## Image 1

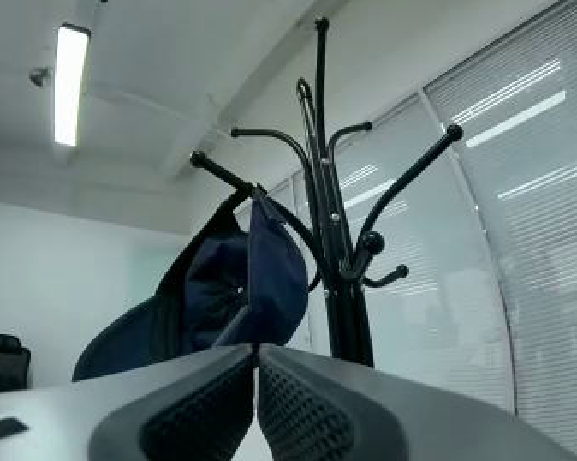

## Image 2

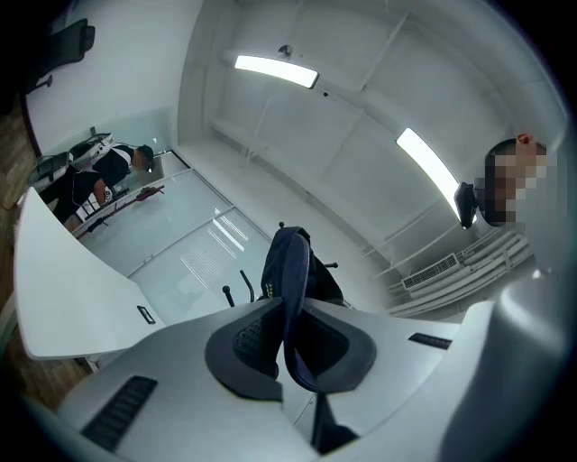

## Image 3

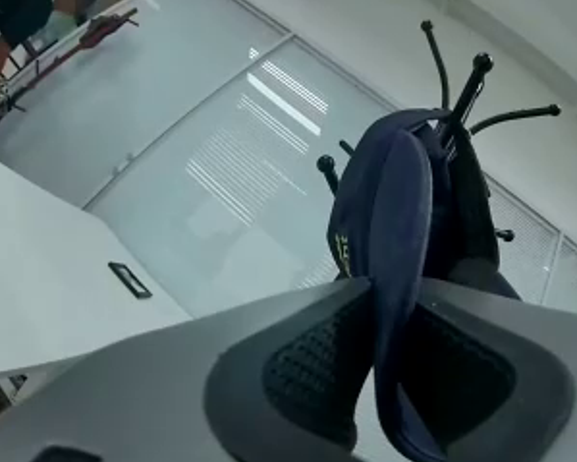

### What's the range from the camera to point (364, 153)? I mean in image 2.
1.34 m

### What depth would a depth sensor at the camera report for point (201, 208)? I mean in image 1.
2.98 m

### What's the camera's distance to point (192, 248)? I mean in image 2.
1.18 m

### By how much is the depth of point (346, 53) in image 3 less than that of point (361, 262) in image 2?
0.48 m

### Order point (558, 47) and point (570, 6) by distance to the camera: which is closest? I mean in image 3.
point (570, 6)

